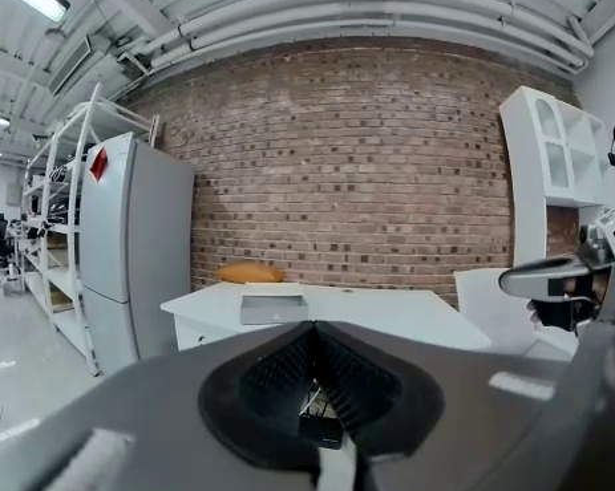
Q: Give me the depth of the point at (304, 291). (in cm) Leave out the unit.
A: 110.0
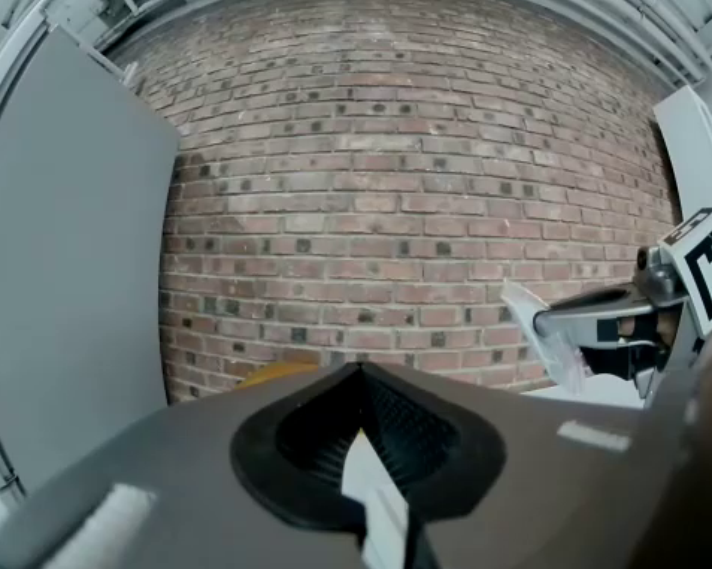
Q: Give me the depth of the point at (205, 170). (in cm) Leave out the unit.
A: 58.2
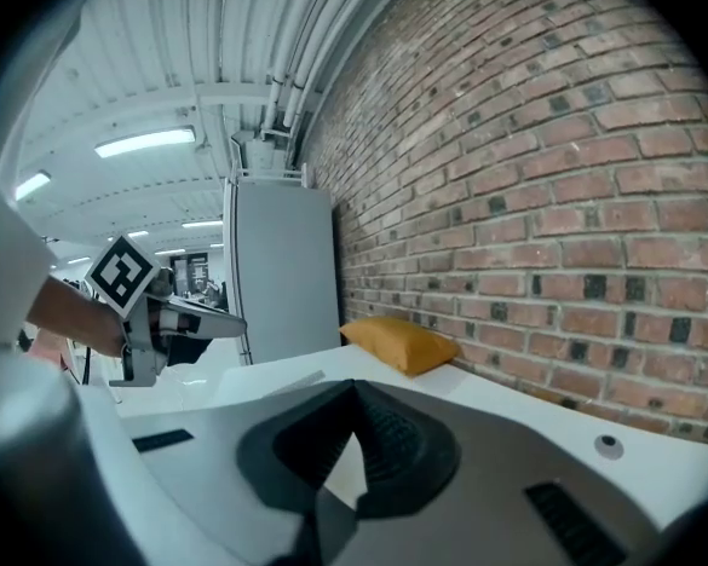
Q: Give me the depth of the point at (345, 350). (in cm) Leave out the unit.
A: 63.4
